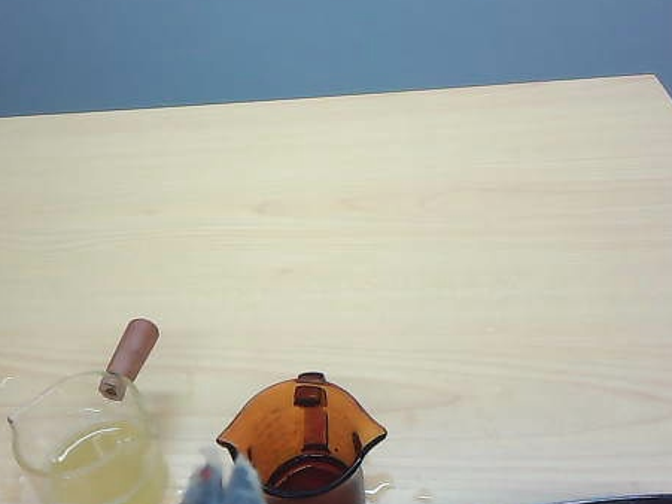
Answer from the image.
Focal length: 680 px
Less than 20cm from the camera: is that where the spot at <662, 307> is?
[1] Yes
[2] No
[2] No
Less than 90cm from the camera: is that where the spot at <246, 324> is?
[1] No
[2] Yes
[2] Yes
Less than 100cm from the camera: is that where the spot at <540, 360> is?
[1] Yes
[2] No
[1] Yes
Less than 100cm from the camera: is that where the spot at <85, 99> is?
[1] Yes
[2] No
[2] No
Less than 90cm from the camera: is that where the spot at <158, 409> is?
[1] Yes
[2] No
[1] Yes
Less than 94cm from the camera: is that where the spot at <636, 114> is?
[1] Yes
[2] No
[1] Yes
